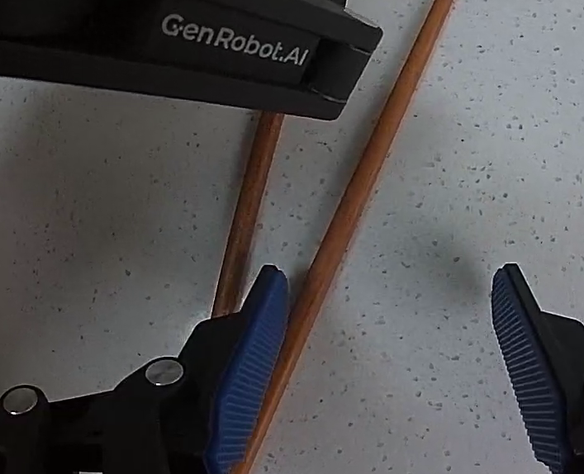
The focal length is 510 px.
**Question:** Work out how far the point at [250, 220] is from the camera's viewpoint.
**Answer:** 14.5 cm.

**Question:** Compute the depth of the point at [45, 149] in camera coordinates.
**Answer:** Close to 16.5 cm.

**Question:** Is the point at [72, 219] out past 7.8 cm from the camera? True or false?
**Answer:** True.

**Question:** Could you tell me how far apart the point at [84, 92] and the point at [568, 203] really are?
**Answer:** Just about 16.2 cm.

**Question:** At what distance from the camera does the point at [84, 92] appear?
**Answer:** Around 16.5 cm.

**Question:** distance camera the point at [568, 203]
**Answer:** I'd say 12.8 cm.

